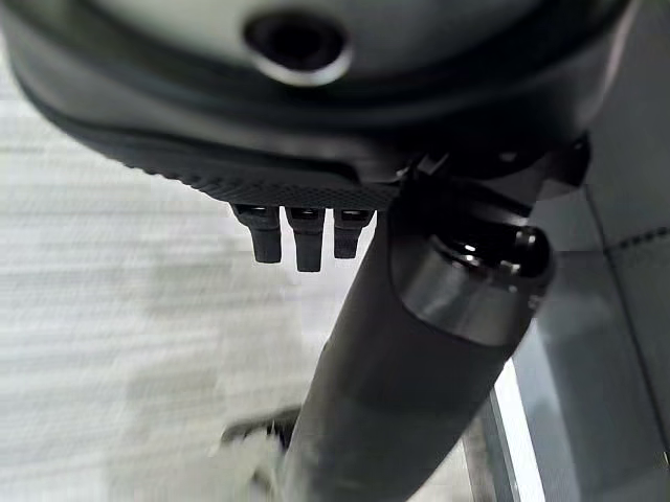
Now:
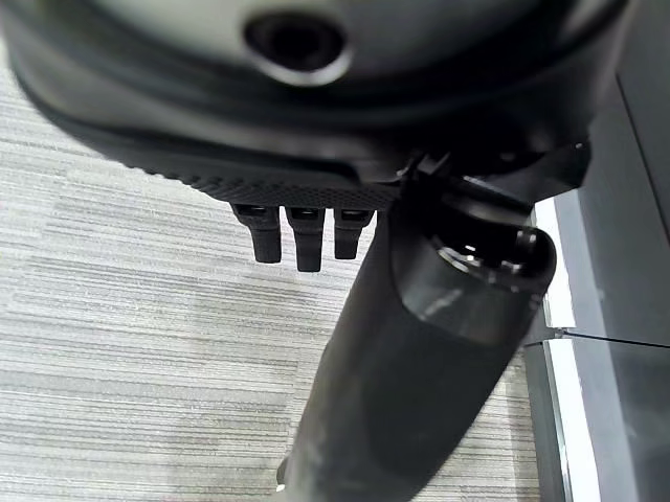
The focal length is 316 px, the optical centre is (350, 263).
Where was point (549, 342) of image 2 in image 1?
hidden
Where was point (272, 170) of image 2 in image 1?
on the gripper
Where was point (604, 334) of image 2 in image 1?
hidden
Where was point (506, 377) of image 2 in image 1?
hidden
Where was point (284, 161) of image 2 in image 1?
on the gripper
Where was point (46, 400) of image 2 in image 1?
out of view
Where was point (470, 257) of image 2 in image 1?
on the gripper
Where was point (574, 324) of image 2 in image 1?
hidden
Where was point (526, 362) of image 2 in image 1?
hidden
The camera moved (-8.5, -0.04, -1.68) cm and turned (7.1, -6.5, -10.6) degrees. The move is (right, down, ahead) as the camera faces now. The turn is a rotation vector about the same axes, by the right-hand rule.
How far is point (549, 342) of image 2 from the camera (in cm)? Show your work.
In image 1: hidden, so can't triangulate
Depth by eye: about 58.3 cm
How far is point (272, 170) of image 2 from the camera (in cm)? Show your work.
In image 1: it moves with the camera, so can't triangulate
Depth by eye: about 6.8 cm
